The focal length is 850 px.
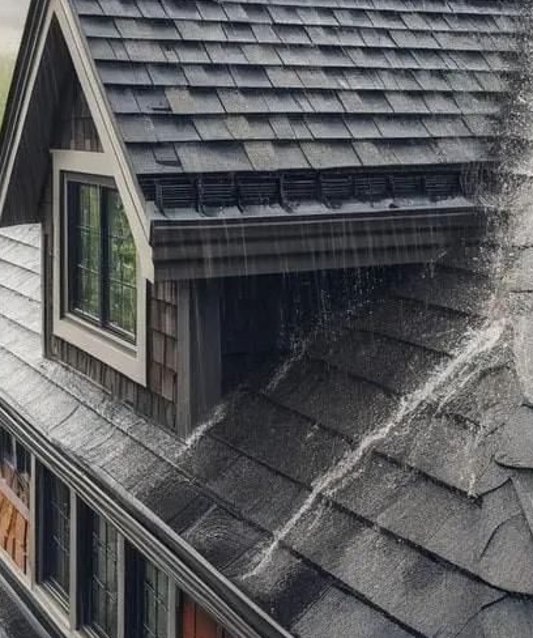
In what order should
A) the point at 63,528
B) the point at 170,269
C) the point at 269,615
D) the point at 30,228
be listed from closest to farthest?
1. the point at 269,615
2. the point at 170,269
3. the point at 63,528
4. the point at 30,228

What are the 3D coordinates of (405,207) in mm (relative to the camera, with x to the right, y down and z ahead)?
(644, -521, 3996)

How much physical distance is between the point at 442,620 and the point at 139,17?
123 inches

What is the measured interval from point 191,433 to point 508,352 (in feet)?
5.21

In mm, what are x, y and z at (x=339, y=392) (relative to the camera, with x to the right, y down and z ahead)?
(309, 313, 3763)

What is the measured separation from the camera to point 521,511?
2.75m

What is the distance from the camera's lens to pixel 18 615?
22.9ft

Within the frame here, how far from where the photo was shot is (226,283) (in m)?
4.08

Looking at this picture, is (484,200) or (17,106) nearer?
(484,200)

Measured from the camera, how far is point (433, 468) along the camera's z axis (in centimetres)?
308

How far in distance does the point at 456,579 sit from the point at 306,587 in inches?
21.7

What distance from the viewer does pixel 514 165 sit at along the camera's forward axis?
4326mm

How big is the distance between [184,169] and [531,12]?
3.05 metres

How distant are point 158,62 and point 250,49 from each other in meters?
0.54

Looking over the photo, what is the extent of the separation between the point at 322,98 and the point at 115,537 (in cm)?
303

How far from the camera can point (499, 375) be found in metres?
3.24

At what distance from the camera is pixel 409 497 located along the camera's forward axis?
10.0 ft

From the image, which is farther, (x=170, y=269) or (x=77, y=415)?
(x=77, y=415)

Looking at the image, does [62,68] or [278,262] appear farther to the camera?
[62,68]

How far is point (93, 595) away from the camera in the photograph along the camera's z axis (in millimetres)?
5885

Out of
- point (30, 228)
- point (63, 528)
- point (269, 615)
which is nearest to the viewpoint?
point (269, 615)

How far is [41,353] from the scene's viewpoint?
599cm

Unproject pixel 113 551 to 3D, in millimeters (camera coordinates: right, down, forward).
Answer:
(-992, 1484, 5600)
